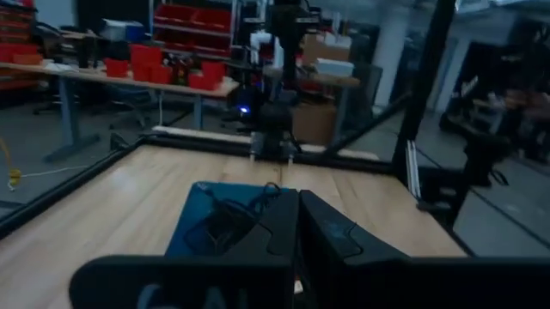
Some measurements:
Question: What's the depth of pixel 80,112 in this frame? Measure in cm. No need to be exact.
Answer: Close to 373 cm.

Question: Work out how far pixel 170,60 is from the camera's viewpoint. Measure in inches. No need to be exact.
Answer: I'd estimate 92 in.

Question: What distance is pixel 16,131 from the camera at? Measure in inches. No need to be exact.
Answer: I'd estimate 120 in.

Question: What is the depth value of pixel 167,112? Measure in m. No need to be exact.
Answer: Its depth is about 3.73 m.

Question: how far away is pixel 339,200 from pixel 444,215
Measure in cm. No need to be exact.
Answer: Approximately 24 cm.

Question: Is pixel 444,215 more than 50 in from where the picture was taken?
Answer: No

